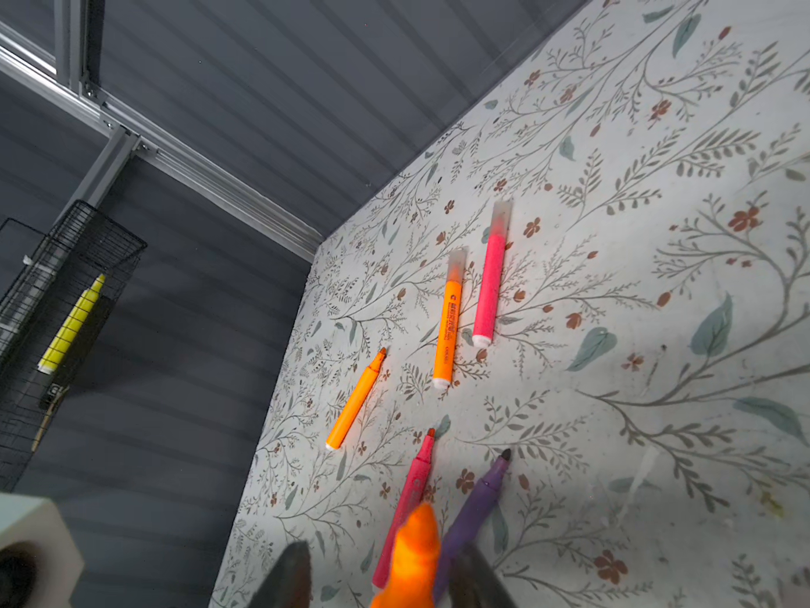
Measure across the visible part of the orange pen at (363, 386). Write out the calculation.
Physical size ≈ 12.0 cm
Edges: (330, 449), (384, 348)
Size in the image = √((384 − 330)² + (449 − 348)²) = 115 px
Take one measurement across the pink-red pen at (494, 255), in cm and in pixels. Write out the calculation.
Physical size ≈ 13.5 cm
Edges: (481, 348), (502, 200)
Size in the image = √((502 − 481)² + (348 − 200)²) = 149 px
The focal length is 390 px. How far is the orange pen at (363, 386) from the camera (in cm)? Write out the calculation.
Depth = focal length × physical size / size in the image = 390 × 12.0 / 115 = 40.7 cm
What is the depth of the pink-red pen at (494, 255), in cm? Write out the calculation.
Depth = focal length × physical size / size in the image = 390 × 13.5 / 149 = 35.3 cm
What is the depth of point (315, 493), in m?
0.444
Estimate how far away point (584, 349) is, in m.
0.248
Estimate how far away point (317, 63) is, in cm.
53.9
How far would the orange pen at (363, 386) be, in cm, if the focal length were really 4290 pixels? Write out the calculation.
Depth = focal length × physical size / size in the image = 4290 × 12.0 / 115 = 447.7 cm
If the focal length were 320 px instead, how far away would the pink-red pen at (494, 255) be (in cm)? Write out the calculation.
Depth = focal length × physical size / size in the image = 320 × 13.5 / 149 = 29.0 cm
